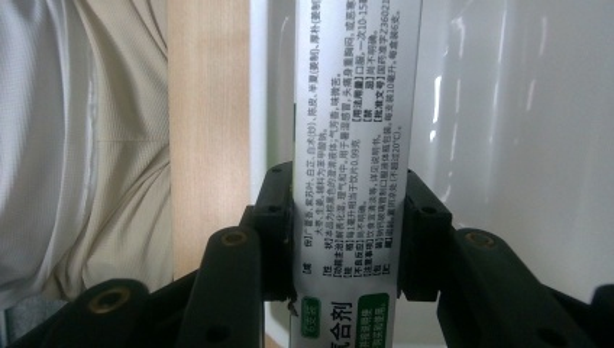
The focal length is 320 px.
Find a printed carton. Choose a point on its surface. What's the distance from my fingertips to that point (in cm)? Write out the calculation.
Where the fingertips would meet: pixel (331, 192), depth ~ 11.2 cm
Printed carton: pixel (355, 109), depth ~ 7.6 cm
Forward = object depth - fingertip depth = 7.6 - 11.2 = -3.6 cm
Right of the fingertips ~ 0.3 cm
Down from the fingertips ~ -2.2 cm
Straight-line distance = sqrt(forward**2 + right**2 + down**2) = sqrt((-3.6)**2 + 0.3**2 + (-2.2)**2) = 4.2 cm
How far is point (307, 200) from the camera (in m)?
0.081
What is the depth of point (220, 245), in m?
0.070
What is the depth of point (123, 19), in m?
0.291
